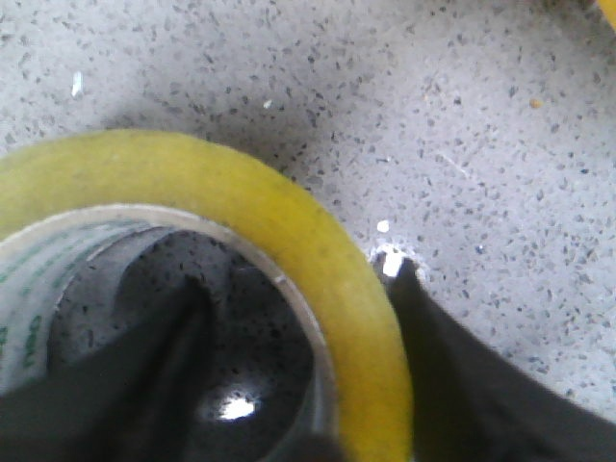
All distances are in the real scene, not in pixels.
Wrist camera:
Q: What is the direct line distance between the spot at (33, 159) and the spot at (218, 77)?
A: 6.4 cm
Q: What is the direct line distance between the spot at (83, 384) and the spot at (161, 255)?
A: 6.8 cm
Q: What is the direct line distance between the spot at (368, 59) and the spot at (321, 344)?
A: 9.0 cm
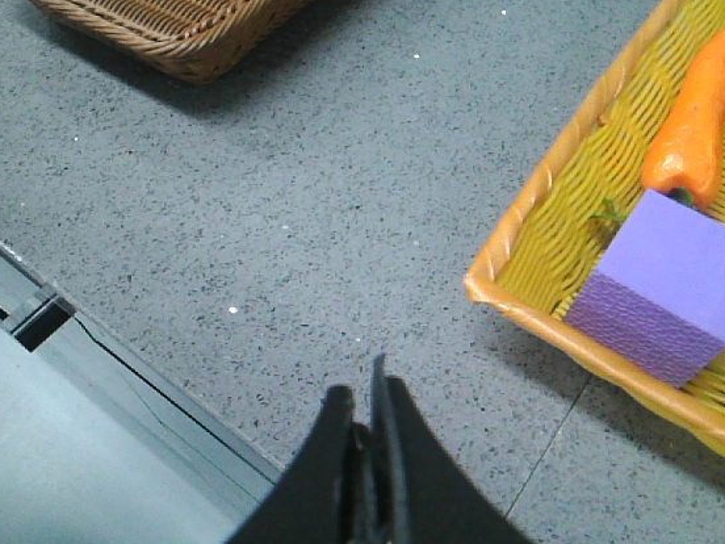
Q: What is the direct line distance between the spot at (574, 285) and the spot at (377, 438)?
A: 27.3 cm
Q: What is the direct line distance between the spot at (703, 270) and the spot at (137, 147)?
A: 34.4 cm
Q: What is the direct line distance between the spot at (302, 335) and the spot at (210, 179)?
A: 13.1 cm
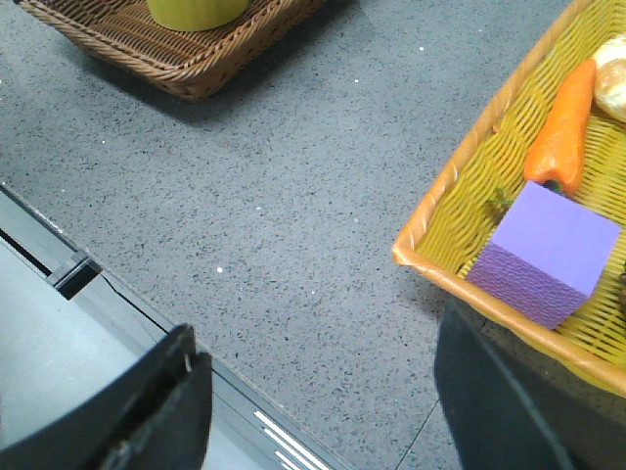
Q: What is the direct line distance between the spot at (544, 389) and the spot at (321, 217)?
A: 31.0 cm
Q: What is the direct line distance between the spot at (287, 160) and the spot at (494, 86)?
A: 21.8 cm
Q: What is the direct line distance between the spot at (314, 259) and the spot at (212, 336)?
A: 9.2 cm
